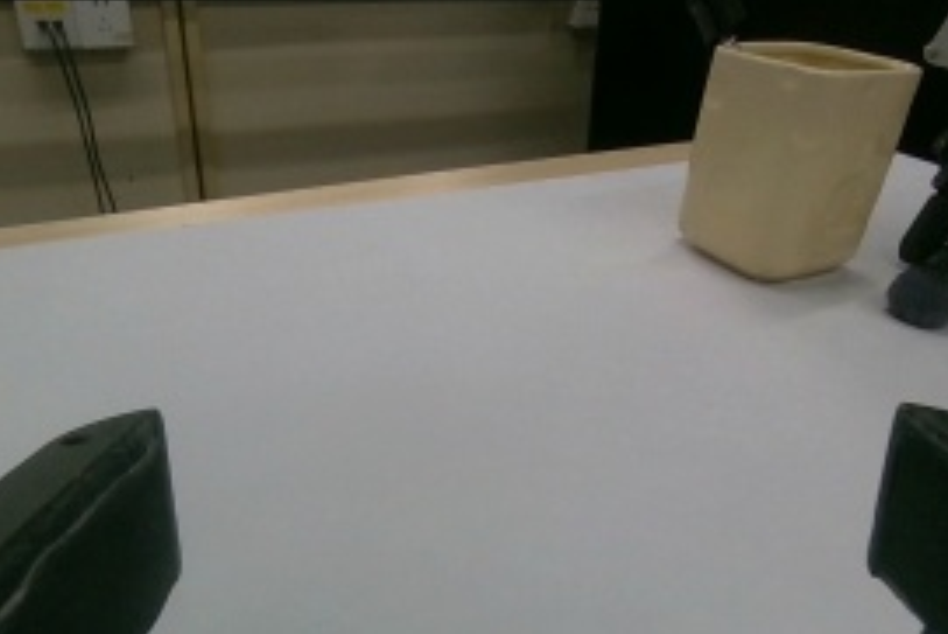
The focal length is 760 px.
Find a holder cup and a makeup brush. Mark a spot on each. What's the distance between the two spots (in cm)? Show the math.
Holder cup: pixel (795, 152), depth ≈ 36.8 cm
Makeup brush: pixel (925, 292), depth ≈ 37.0 cm
Gap across the image ≈ 9.4 cm
Depth gap = 37.0 − 36.8 = 0.2 cm
Distance = √(gap across the image² + depth gap²) = √(9.4² + 0.2²) = 9.4 cm
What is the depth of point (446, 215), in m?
0.469
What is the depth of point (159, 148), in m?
1.412
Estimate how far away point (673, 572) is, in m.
0.229
